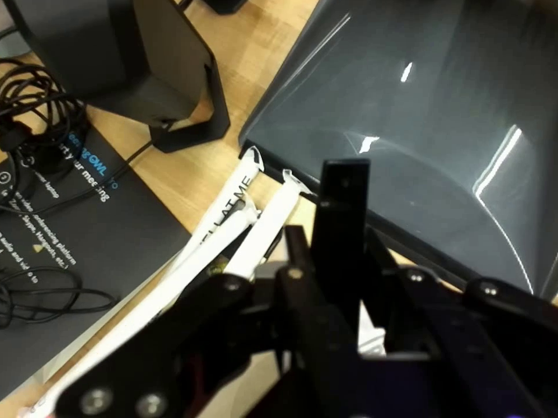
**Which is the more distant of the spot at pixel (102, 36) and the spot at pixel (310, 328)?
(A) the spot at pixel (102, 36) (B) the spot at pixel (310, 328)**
(A)

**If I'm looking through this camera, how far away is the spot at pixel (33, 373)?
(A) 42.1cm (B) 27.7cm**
(B)

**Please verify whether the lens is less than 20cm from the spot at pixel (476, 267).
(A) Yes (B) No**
(B)

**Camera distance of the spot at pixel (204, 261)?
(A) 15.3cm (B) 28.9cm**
(B)

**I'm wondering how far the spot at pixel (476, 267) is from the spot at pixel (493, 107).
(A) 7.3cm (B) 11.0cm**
(B)

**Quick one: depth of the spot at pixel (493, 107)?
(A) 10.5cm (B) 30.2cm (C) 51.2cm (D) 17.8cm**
(B)

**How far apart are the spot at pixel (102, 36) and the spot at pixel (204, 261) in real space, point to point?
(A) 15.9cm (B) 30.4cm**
(A)

